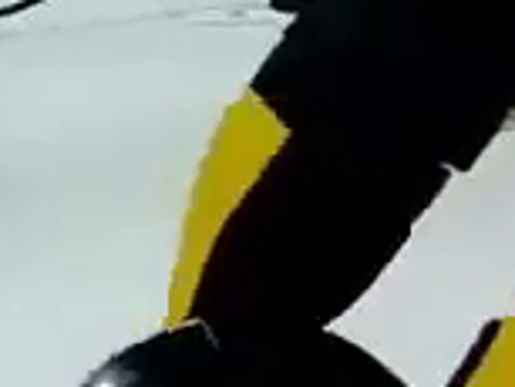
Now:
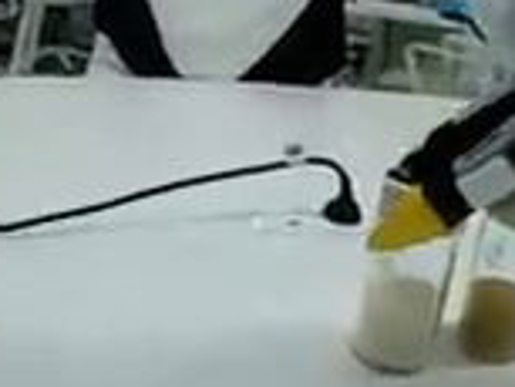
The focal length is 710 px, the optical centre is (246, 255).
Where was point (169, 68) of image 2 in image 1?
out of view
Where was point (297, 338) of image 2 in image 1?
hidden
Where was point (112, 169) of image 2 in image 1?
out of view
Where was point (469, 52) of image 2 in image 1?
out of view
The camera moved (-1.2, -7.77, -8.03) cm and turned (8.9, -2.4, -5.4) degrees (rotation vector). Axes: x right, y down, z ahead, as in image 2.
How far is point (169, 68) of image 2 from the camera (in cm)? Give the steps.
In image 1: out of view, so can't triangulate
Estimated depth ~ 126.5 cm
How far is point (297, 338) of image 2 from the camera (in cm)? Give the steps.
In image 1: hidden, so can't triangulate
Estimated depth ~ 47.2 cm
